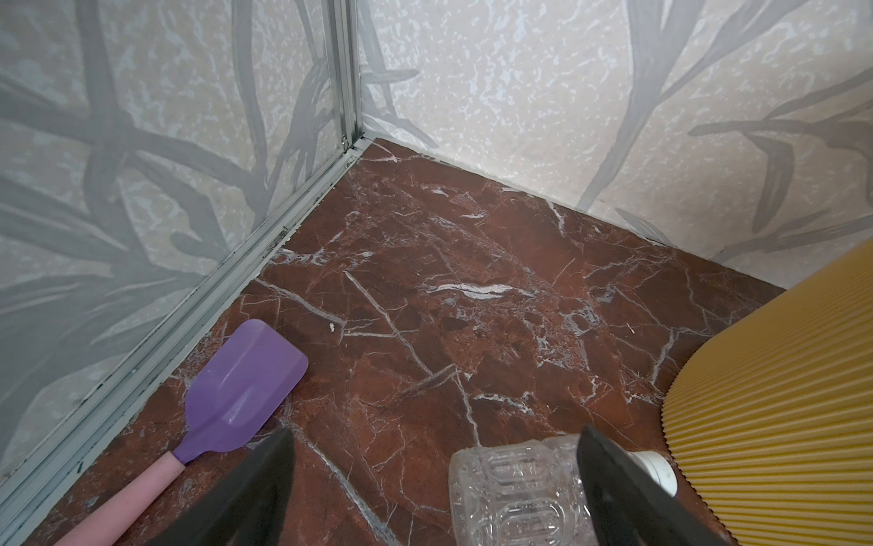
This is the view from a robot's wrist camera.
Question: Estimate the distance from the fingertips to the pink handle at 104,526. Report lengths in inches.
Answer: 9.6 in

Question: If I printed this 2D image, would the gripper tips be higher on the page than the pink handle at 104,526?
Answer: yes

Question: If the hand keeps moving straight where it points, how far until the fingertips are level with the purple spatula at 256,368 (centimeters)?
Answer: 12.9 cm

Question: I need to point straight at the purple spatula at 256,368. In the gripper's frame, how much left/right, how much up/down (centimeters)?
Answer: 14.2 cm to the left; 8.9 cm down

